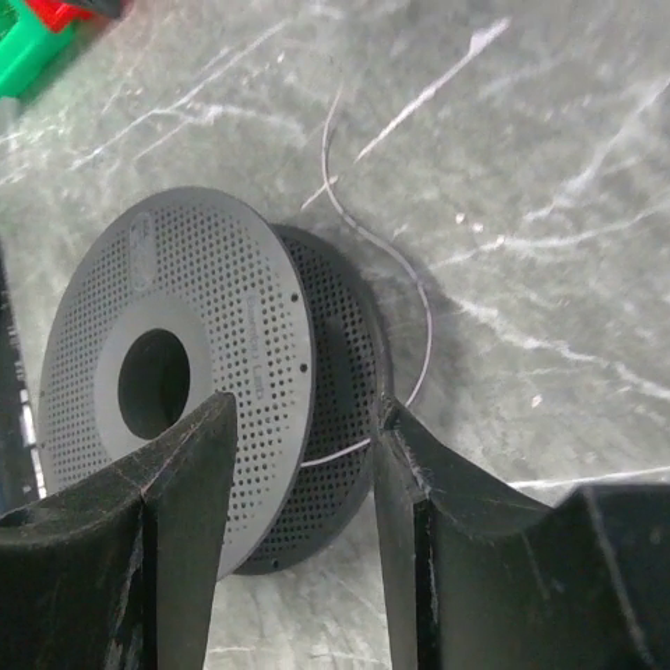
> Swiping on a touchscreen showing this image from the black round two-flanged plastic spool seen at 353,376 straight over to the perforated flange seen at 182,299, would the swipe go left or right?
left
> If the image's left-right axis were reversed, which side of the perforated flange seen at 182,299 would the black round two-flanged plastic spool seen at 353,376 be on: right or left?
left
